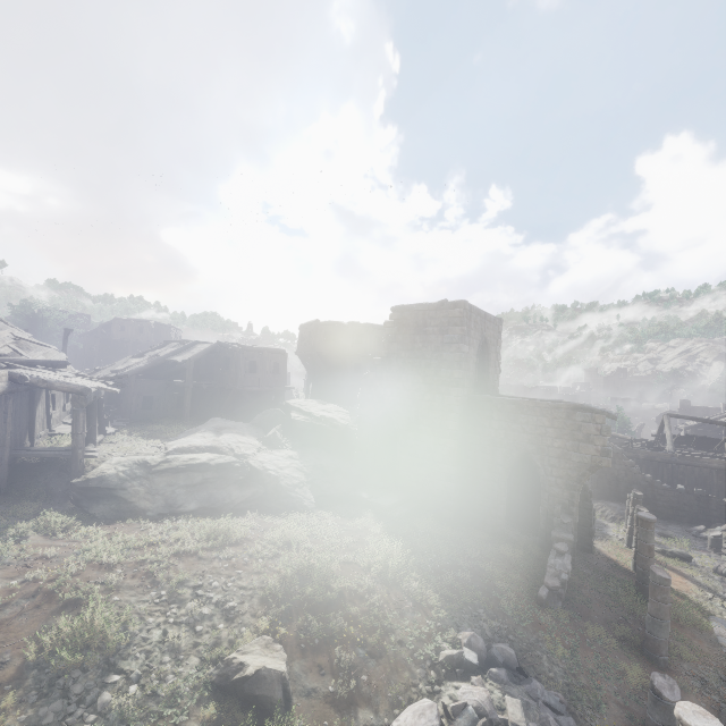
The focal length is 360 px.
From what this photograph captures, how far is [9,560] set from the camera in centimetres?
898

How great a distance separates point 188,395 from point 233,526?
15.0 metres

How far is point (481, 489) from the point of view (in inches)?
686

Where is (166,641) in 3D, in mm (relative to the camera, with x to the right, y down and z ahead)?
(-4232, 5988, 7805)

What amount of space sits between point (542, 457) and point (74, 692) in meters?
16.2

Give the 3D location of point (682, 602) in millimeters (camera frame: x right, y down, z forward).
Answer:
(12597, 9465, 14320)

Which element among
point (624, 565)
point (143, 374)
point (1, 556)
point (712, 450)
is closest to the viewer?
point (1, 556)

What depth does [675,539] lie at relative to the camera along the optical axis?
71.1ft

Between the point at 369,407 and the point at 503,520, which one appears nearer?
the point at 503,520

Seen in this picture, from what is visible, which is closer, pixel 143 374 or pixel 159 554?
pixel 159 554

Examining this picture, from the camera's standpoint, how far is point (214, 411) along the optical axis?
26.4m

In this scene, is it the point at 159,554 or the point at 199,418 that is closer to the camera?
the point at 159,554

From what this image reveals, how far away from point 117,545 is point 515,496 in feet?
58.5

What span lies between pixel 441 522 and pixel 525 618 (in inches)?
238

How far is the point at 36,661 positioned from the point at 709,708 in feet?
51.9

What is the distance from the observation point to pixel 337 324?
34750mm

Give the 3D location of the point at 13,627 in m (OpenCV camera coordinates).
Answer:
(-7.01, 5.31, 7.27)

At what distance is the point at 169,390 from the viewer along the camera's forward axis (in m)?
26.2

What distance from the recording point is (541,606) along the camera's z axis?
38.2 ft

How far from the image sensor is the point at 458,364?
17344 millimetres

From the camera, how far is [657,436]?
3694cm

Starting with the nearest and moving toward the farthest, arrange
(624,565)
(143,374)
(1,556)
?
(1,556)
(624,565)
(143,374)

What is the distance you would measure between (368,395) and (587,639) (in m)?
13.3
